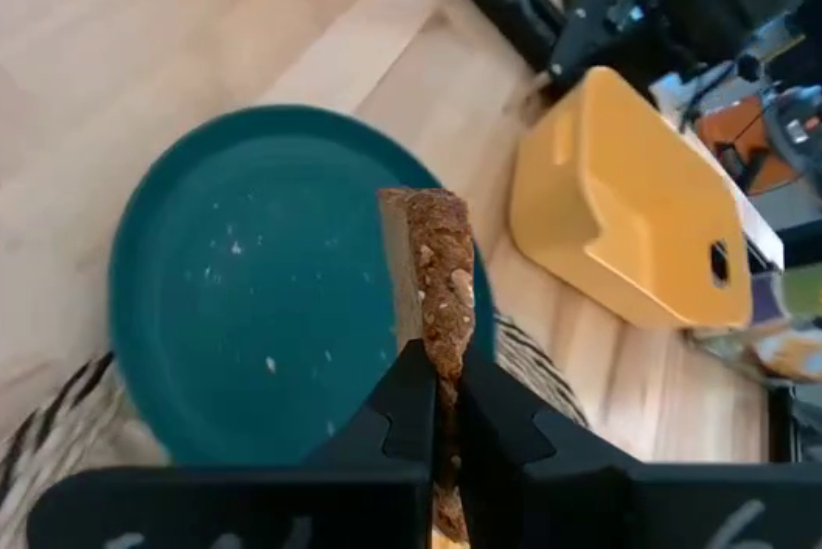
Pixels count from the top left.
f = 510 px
1. Would the woven placemat at (83, 433) have to move leftward in the picture to reach its centre?
no
2. Which side should I shove the yellow bin at (625, 223) from, right or left, so it slides out of the frame across the closer side edge?
left
